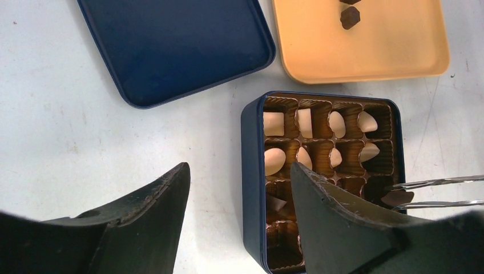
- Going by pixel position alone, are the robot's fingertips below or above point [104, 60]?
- Below.
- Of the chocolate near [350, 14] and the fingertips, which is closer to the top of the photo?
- The chocolate near [350, 14].
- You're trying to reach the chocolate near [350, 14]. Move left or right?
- Right.
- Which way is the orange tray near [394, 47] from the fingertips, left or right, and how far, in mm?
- 237mm to the right.
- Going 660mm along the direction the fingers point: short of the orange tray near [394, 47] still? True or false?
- False.
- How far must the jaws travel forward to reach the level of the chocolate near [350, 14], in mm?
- Approximately 265mm.
